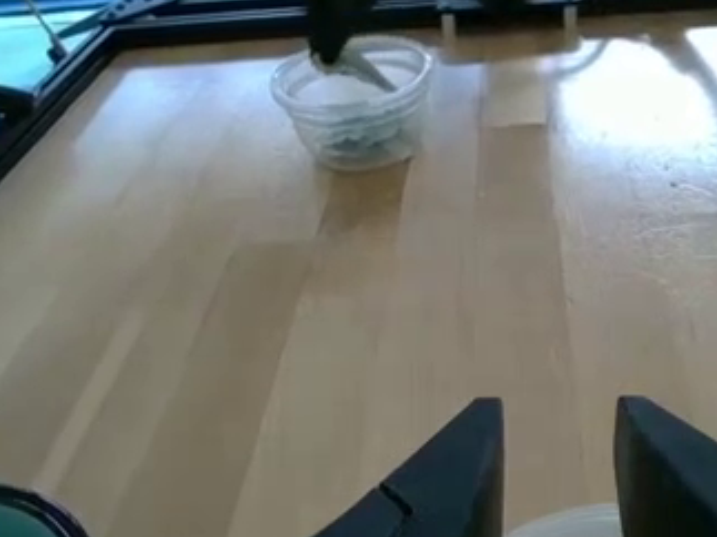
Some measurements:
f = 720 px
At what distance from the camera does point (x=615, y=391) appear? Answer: 0.296 m
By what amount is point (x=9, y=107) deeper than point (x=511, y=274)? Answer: 0.203 m
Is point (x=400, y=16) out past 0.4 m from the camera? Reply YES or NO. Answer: YES
